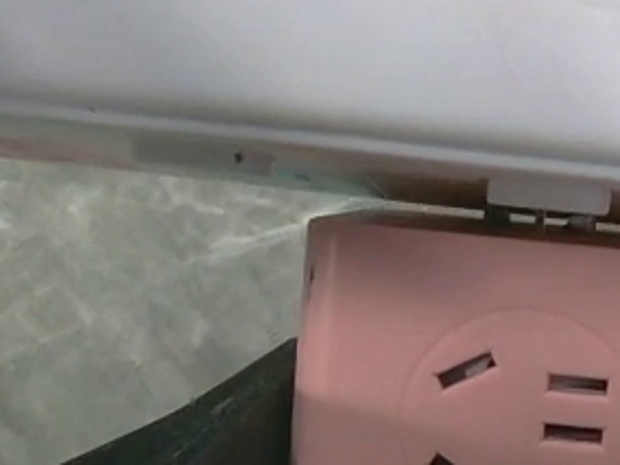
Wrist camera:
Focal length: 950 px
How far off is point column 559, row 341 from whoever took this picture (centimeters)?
Around 10.9cm

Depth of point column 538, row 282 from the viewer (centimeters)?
Around 11.0cm

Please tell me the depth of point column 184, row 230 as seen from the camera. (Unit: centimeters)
Around 29.2cm

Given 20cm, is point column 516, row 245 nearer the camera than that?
Yes

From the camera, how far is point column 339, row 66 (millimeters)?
Around 97mm

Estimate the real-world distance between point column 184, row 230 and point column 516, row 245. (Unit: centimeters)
Around 19.0cm

